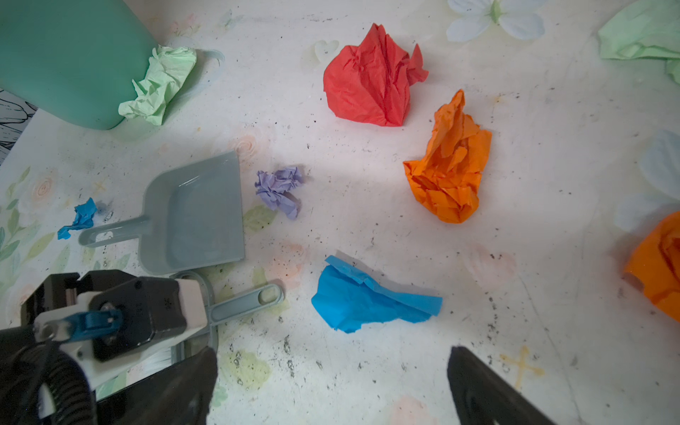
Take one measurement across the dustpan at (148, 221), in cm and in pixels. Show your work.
Physical size: about 18.9 cm
Opposite edges: (80, 235), (240, 204)
Size in pixels = sqrt((240 - 80)^2 + (235 - 204)^2) = 163 px
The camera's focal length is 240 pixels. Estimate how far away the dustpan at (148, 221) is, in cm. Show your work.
Distance from the camera = focal length * physical size / size in pixels = 240 * 18.9 / 163 = 27.8 cm
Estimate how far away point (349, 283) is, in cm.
20.0
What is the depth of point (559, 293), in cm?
17.1
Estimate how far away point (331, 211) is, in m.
0.238
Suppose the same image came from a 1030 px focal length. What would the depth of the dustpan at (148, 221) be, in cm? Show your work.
Distance from the camera = focal length * physical size / size in pixels = 1030 * 18.9 / 163 = 119.4 cm
